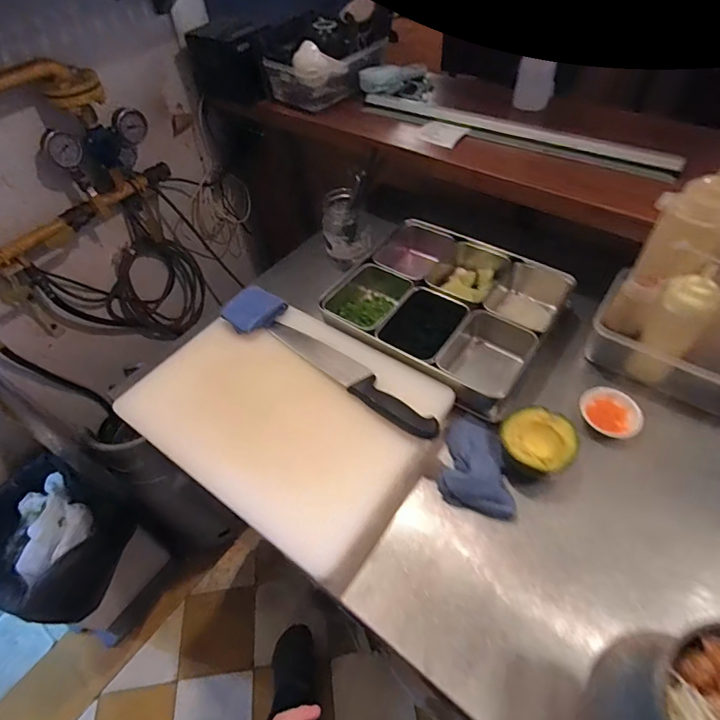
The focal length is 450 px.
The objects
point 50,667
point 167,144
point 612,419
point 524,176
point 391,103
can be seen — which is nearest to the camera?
point 612,419

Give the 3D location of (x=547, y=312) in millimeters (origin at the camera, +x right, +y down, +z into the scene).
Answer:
(311, -79, 738)

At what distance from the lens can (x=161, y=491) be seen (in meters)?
1.113

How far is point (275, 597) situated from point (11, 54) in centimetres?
133.2

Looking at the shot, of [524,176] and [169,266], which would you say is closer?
[524,176]

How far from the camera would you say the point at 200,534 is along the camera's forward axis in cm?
126.3

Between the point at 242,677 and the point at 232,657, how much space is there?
0.059m

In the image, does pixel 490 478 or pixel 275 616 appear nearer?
pixel 490 478

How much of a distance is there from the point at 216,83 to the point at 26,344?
74.1 cm

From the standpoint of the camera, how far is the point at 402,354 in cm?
64.3

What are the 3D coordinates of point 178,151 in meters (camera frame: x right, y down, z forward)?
(-0.446, -0.512, 1.092)

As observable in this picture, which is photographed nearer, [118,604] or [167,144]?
[167,144]

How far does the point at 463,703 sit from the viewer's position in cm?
44.1

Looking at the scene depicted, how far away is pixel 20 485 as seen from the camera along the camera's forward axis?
1087mm

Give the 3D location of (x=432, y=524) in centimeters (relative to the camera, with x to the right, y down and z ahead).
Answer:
(9.0, 20.3, 55.2)

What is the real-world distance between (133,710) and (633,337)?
141.3 cm

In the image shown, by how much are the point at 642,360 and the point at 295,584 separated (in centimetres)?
105.7

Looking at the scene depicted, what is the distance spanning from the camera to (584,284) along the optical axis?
997 mm

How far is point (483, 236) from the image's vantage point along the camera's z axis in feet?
3.528

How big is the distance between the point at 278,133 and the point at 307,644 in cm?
132.2

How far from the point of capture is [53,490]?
1.083m

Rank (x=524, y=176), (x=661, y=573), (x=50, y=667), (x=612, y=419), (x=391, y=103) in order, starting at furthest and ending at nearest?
(x=50, y=667) → (x=391, y=103) → (x=524, y=176) → (x=612, y=419) → (x=661, y=573)

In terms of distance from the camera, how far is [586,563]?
0.523 meters
